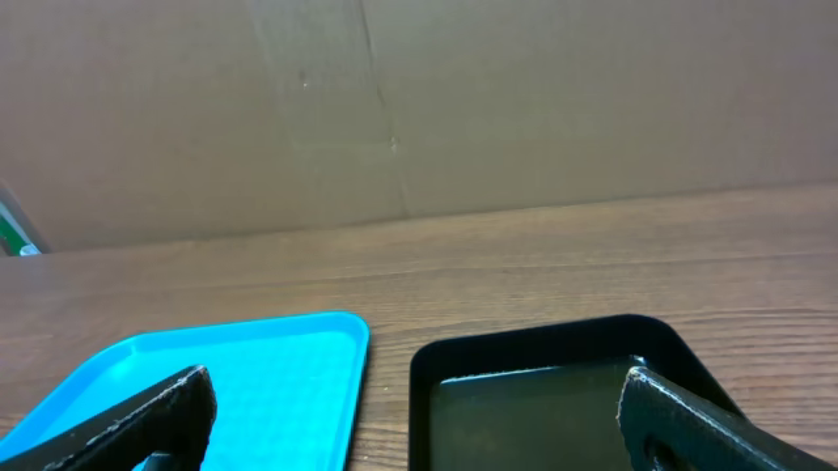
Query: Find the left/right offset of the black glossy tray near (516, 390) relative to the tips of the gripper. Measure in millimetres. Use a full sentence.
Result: Centering the tool tip on the black glossy tray near (516, 390) calls for a sideways translation of 75 mm to the right.
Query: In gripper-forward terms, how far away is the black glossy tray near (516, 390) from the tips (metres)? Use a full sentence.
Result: Along the tool axis, the black glossy tray near (516, 390) sits beyond the tool tip by 0.169 m.
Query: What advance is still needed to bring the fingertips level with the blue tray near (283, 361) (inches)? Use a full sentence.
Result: Looking down the gripper's axis, the fingertips are behind the blue tray near (283, 361) by 9.4 in.
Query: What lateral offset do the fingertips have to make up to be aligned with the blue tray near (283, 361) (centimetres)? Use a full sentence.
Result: Centering the tool tip on the blue tray near (283, 361) calls for a sideways translation of 12.6 cm to the left.
